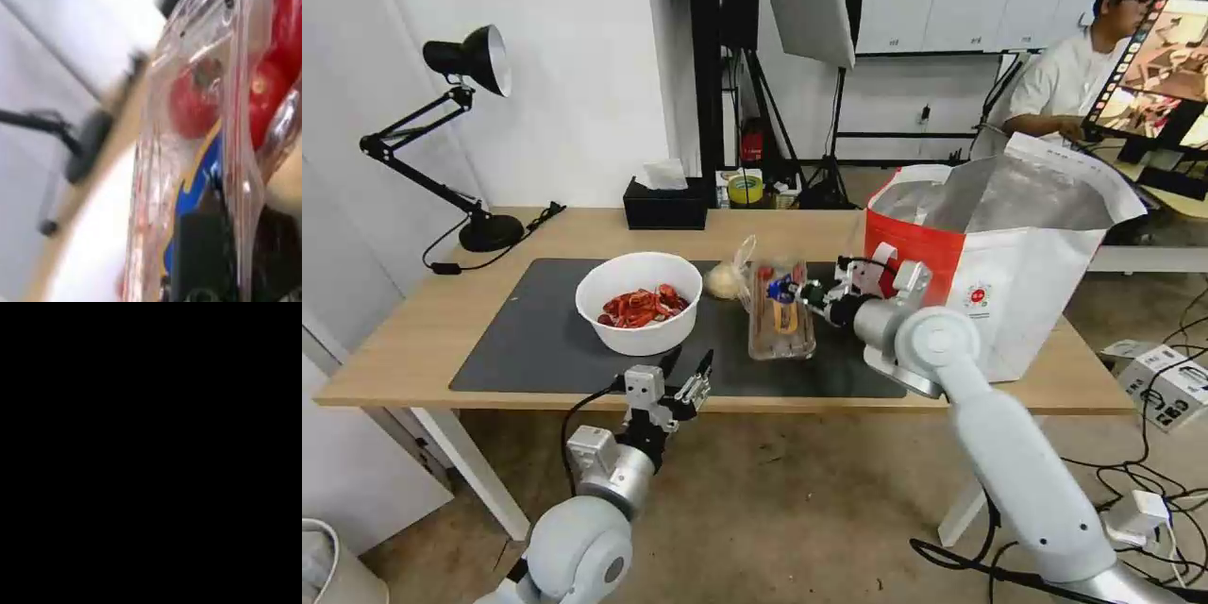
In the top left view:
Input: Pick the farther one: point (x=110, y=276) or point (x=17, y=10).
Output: That's point (x=17, y=10).
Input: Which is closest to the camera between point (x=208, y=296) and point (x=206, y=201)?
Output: Point (x=208, y=296) is in front.
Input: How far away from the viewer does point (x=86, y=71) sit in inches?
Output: Depth: 40.5 inches.
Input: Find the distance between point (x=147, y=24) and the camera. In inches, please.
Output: 33.3 inches.
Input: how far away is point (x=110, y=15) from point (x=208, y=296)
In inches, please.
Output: It's about 32.4 inches.
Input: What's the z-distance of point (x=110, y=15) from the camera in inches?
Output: 34.5 inches from the camera.
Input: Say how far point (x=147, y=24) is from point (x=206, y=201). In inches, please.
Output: Approximately 29.3 inches.
